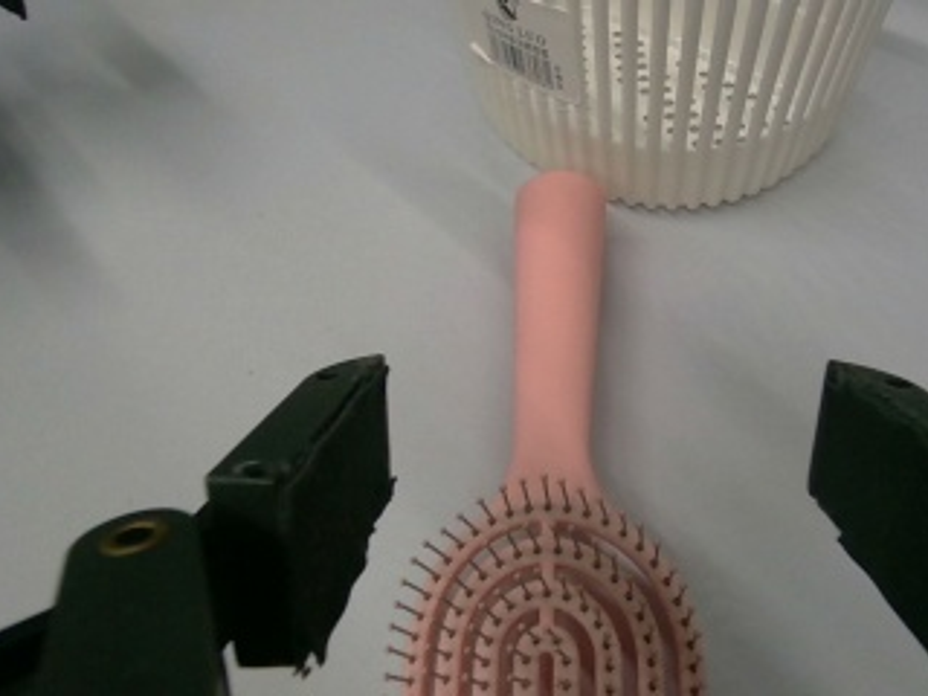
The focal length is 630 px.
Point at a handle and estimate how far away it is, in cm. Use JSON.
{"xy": [564, 201], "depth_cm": 19.4}
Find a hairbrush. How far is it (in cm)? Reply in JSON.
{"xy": [546, 607], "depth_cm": 14.6}
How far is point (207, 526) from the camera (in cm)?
6.6
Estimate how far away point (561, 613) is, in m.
0.147
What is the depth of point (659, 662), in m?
0.137
